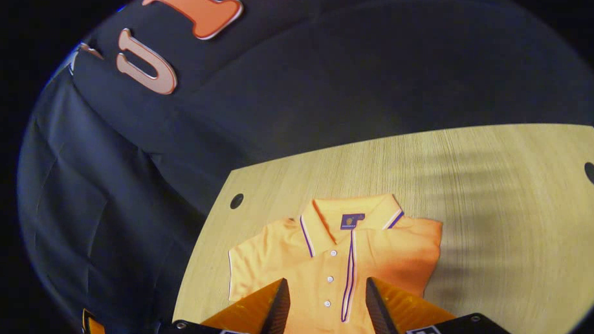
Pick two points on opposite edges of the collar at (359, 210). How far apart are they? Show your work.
Physical size ≈ 15.2 cm
Opposite edges: (303, 231), (394, 198)
Apparent size = √((394 − 303)² + (231 − 198)²) = 97 px
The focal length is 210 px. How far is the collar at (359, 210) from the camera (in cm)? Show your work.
Depth = focal length × physical size / apparent size = 210 × 15.2 / 97 = 32.9 cm
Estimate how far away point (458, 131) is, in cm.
30.7
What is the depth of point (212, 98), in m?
0.375
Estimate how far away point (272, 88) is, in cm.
33.0
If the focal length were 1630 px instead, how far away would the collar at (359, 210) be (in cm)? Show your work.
Depth = focal length × physical size / apparent size = 1630 × 15.2 / 97 = 255.4 cm
